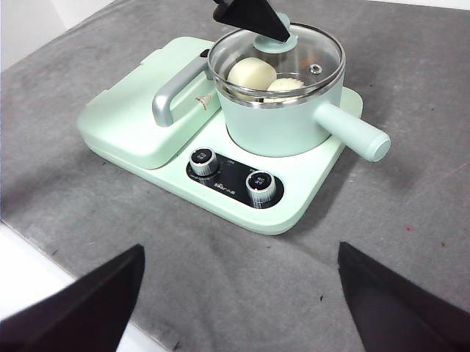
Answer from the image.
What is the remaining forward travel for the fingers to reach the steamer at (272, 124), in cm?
26.0 cm.

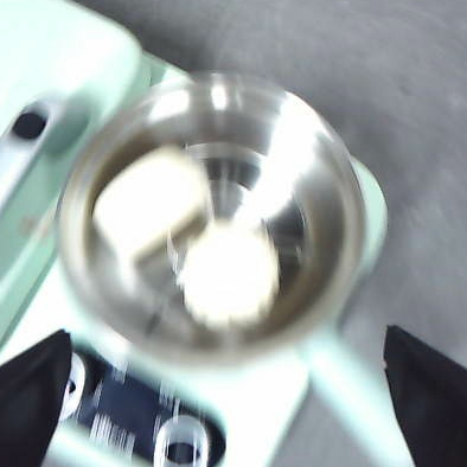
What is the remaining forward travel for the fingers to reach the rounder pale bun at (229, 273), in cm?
15.2 cm.

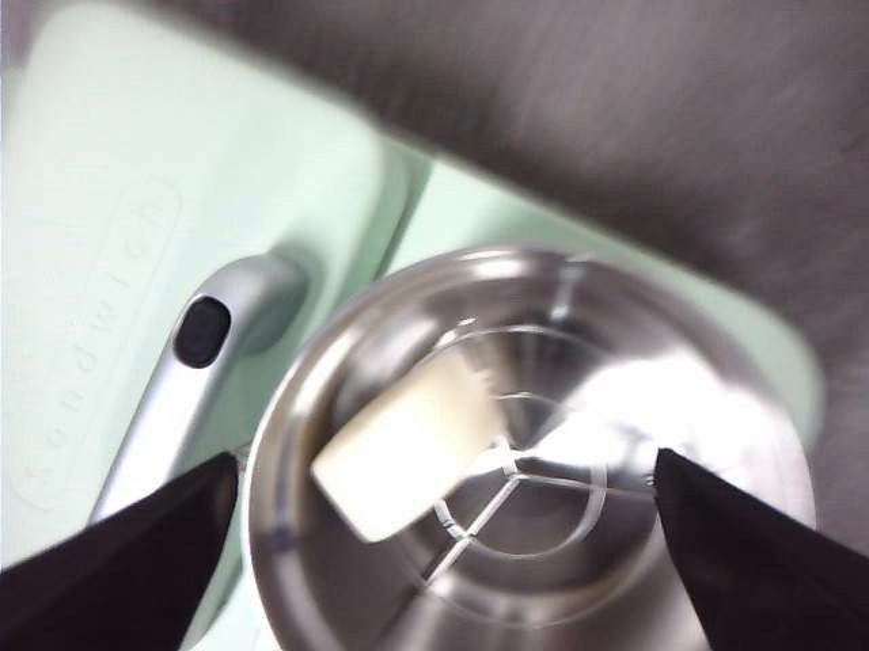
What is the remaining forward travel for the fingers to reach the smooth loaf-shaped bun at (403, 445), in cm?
5.3 cm.

